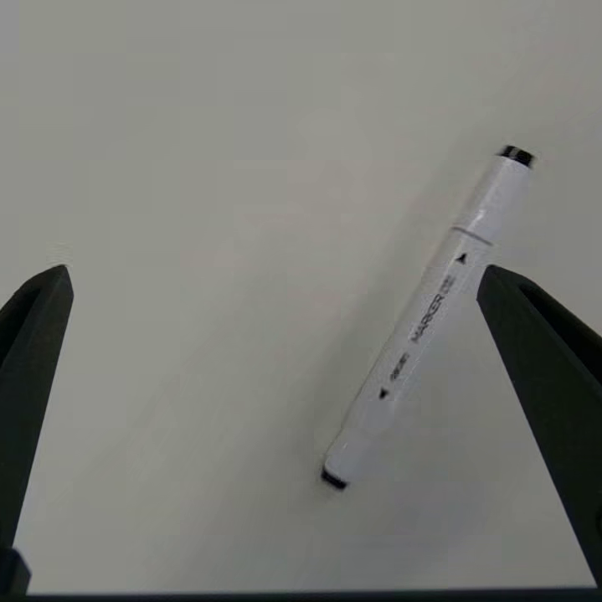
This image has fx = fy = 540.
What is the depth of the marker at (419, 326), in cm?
22.1
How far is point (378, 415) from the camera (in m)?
0.220
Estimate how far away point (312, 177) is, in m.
0.236
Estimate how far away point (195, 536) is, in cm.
25.7
